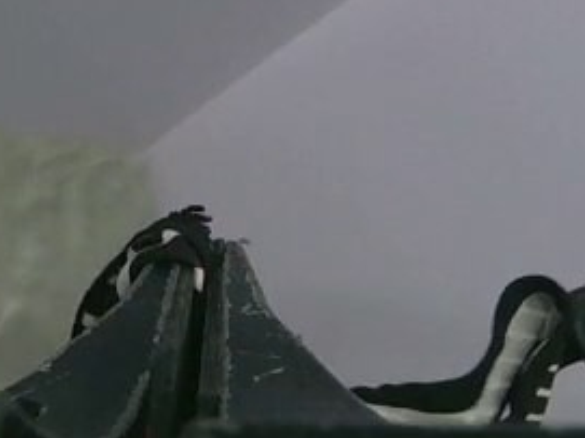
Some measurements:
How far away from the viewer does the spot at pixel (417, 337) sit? 84 centimeters
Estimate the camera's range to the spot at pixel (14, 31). 72 centimeters
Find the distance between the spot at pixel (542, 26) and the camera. 80 centimeters
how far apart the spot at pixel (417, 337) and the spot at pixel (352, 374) 8 centimeters
